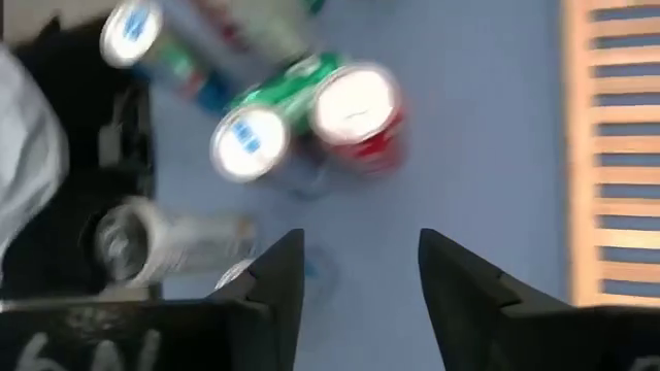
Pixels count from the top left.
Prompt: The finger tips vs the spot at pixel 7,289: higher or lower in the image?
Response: higher

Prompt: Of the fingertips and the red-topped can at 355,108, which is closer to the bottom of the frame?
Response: the fingertips

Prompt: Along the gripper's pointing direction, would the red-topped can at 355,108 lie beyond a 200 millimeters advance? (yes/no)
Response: no

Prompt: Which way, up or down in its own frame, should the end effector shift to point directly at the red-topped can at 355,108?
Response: up

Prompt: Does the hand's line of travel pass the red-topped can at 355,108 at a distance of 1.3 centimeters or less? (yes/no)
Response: no

